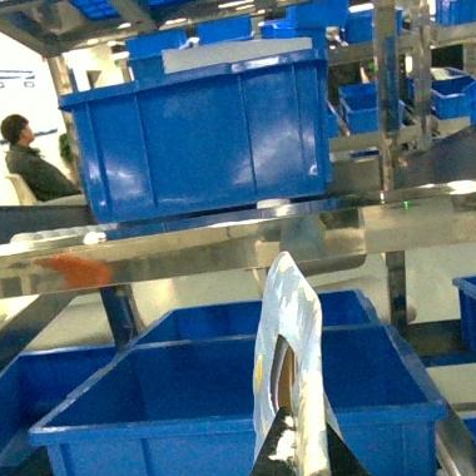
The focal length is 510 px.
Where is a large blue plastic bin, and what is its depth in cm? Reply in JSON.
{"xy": [181, 143], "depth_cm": 65.0}
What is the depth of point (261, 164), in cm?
64.7
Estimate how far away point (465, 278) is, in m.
1.137
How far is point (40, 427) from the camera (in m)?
0.597
